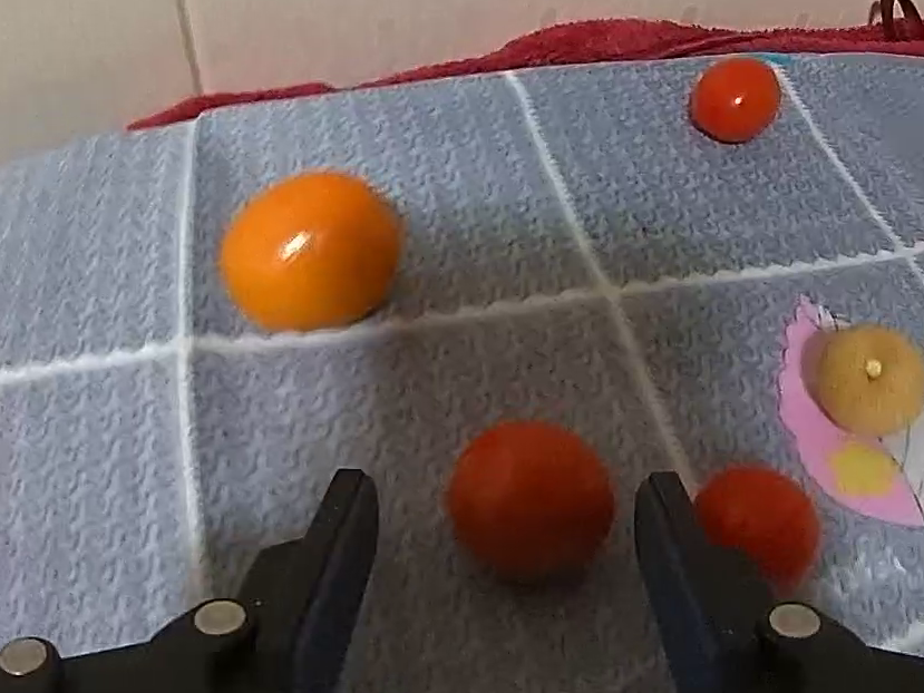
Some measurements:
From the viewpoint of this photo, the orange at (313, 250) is 138 mm away.
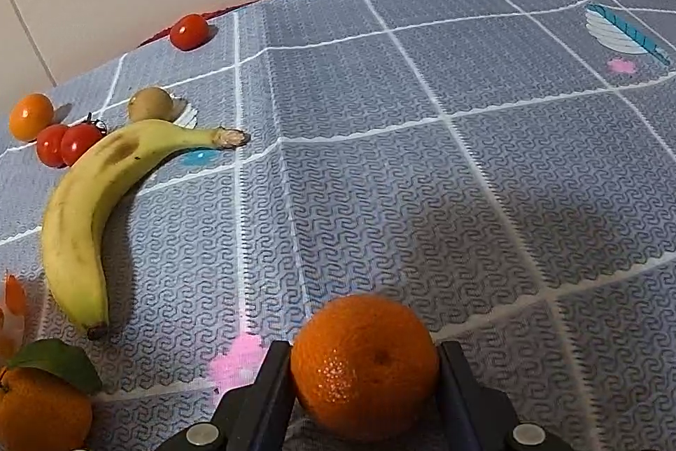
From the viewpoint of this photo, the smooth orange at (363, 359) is 101 mm away.
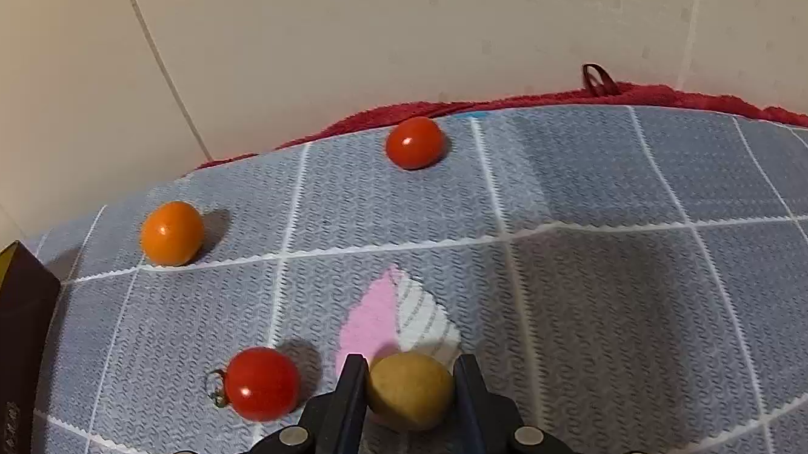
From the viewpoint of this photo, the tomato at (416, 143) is 188 mm away.
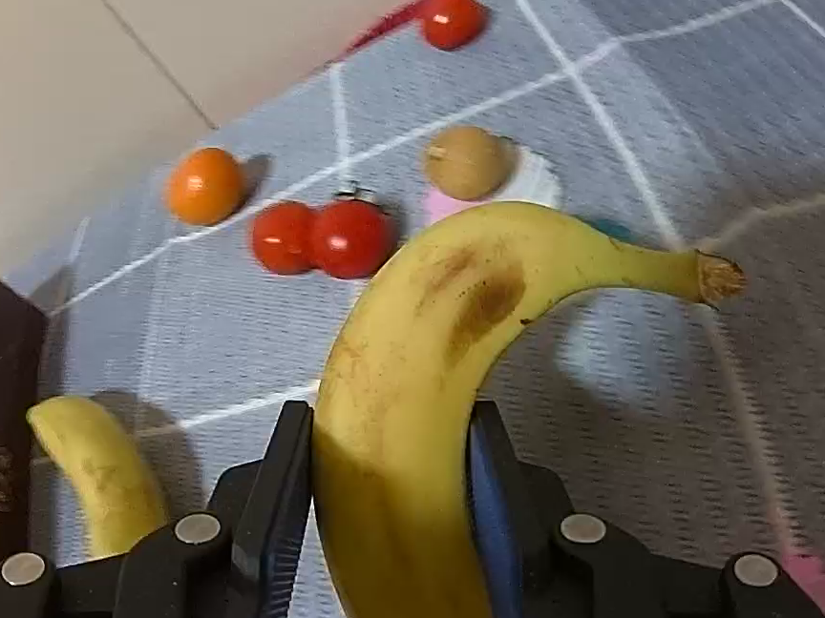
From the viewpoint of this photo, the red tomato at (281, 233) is 217 mm away.
